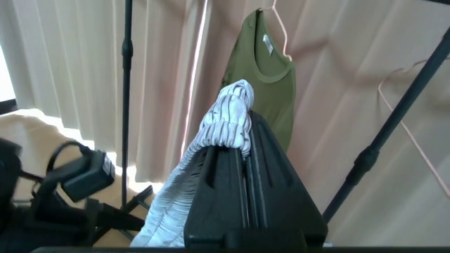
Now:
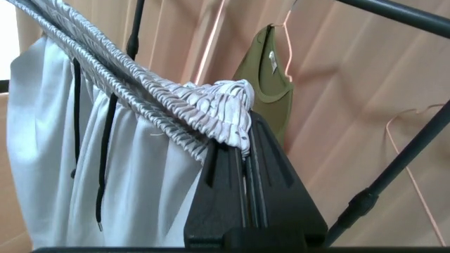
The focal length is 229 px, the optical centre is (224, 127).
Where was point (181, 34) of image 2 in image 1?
[171, 30]
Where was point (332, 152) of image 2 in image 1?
[332, 120]
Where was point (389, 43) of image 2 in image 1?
[371, 9]
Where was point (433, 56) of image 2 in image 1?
[413, 15]
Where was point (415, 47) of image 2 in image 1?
[395, 9]
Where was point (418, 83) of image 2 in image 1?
[403, 42]
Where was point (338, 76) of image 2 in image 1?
[328, 47]
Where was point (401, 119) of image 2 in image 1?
[390, 80]
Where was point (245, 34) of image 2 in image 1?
[233, 20]
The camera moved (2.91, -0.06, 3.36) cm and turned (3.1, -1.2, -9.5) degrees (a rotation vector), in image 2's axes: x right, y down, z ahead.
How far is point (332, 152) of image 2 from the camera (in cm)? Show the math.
In image 1: (332, 120)
Lens distortion: small
Corrected for the turn = (332, 120) rotated by (-3.1, 1.2, 9.5) degrees = (337, 151)
Parallax in x = 337 - 332 = 5 px, too small to triangulate
Estimated depth ≈ 62.8 cm
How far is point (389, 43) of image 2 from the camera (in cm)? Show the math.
In image 1: (371, 9)
Lens distortion: small
Corrected for the turn = (371, 9) rotated by (-3.1, 1.2, 9.5) degrees = (391, 48)
Parallax in y = 48 - 43 = 5 px, too small to triangulate
Estimated depth ≈ 49.2 cm
